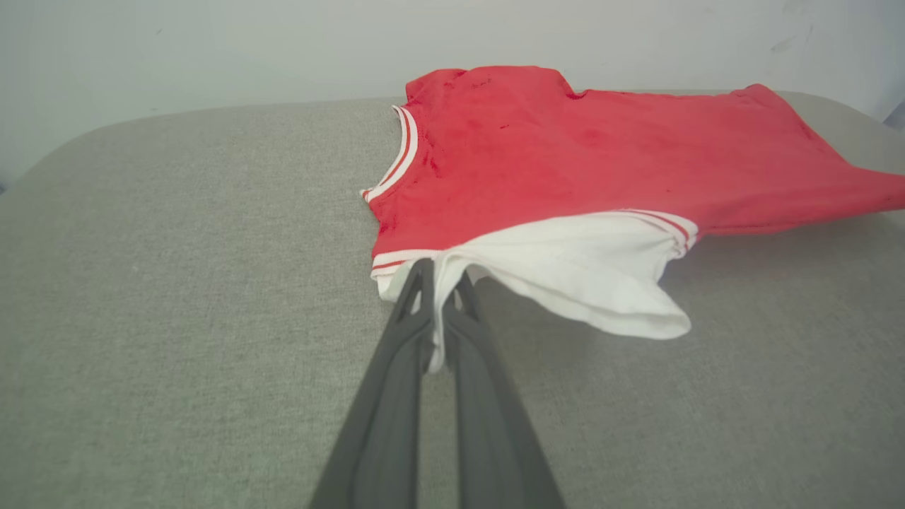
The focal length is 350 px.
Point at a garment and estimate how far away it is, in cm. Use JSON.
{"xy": [554, 186], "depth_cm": 26.3}
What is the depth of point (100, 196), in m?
0.273
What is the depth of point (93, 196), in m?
0.274
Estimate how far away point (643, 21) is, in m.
0.558
